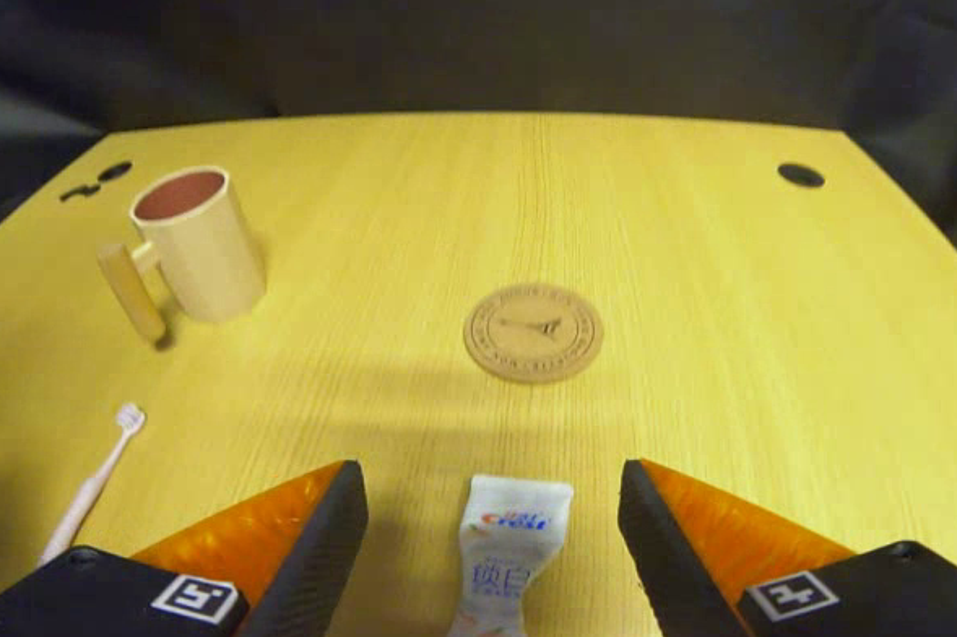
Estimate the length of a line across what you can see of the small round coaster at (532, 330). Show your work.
Actual span ≈ 9.2 cm
Edges: (465, 333), (601, 333)
Span in the image = 601 - 465 = 136 px
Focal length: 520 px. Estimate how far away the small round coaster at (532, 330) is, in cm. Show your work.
Distance = focal length × actual span / span in the image = 520 × 9.2 / 136 = 35.2 cm
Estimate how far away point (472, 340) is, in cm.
34.0
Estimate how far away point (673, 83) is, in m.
0.57
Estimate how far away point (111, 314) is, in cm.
33.9
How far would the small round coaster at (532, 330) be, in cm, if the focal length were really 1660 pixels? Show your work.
Distance = focal length × actual span / span in the image = 1660 × 9.2 / 136 = 112.3 cm
